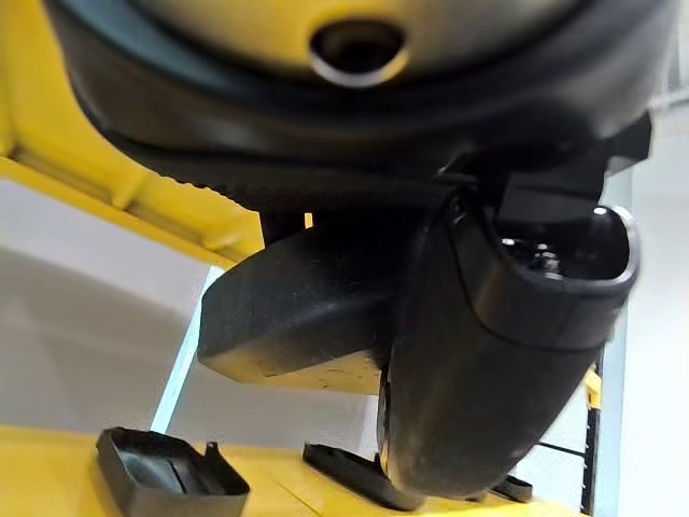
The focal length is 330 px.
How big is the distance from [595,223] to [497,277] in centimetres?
2.5

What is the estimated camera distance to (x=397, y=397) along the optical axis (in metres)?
0.090

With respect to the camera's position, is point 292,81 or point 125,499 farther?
point 125,499

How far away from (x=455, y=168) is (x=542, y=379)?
0.047m

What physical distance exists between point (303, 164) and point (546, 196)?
0.046 m

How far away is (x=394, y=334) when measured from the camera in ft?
0.300

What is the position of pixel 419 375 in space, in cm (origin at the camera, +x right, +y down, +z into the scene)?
(1.5, 2.6, 8.1)

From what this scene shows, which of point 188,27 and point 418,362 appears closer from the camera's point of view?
point 188,27

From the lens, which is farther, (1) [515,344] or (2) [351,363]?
(2) [351,363]

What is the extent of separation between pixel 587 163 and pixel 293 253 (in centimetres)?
7.5

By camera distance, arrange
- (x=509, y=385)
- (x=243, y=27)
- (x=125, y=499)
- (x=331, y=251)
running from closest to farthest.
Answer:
(x=243, y=27)
(x=509, y=385)
(x=331, y=251)
(x=125, y=499)

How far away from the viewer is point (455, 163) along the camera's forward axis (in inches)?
2.37

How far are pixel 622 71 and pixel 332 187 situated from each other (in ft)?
0.167

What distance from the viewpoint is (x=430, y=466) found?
0.089 meters

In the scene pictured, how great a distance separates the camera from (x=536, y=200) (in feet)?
0.202

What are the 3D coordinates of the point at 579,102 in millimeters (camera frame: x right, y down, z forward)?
(34, -26, 50)

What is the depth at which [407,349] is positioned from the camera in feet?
0.272

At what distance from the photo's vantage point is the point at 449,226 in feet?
0.219

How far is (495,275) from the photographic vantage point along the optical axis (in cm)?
6.0

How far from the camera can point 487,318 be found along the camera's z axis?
6.4cm

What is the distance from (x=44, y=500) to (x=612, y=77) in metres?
0.213

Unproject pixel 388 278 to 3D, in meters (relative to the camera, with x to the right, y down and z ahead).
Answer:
(0.008, 0.002, 0.086)

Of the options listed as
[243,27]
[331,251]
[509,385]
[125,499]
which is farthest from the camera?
[125,499]
